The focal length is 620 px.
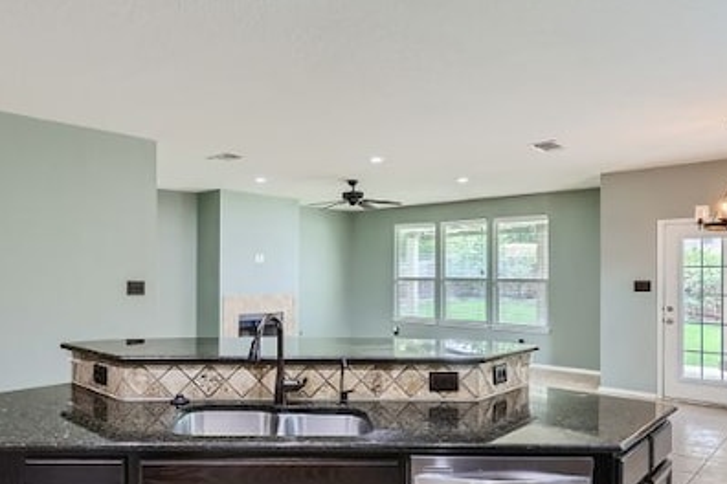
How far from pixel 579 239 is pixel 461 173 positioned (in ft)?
8.42

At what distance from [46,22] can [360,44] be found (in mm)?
1552

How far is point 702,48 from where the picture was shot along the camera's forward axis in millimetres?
3513

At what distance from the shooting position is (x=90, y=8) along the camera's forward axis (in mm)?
2738

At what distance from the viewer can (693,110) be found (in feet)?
15.7

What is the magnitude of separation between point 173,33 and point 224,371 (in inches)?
67.2

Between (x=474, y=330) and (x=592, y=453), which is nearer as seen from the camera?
(x=592, y=453)

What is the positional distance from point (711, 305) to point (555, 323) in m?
2.53

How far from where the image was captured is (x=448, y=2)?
9.32ft

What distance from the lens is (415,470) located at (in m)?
1.94

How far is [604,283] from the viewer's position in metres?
7.58

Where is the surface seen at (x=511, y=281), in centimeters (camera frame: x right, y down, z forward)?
(220, 61, 967)

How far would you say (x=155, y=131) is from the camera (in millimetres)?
5081

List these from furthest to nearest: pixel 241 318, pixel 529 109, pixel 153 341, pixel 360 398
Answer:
1. pixel 241 318
2. pixel 529 109
3. pixel 153 341
4. pixel 360 398

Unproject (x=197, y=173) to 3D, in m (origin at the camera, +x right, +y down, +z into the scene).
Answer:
(-1.96, -0.81, 7.15)

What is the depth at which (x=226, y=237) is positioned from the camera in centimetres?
856

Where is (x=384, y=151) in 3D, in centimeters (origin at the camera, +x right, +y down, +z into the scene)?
(18, -86, 600)

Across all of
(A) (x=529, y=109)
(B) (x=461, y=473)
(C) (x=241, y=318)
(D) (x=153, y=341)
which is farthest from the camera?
(C) (x=241, y=318)

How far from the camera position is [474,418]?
234 cm

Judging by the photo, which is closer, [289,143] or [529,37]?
[529,37]

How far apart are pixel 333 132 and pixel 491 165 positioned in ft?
7.85

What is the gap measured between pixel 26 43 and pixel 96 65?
1.38 feet

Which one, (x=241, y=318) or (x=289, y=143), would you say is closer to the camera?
(x=289, y=143)
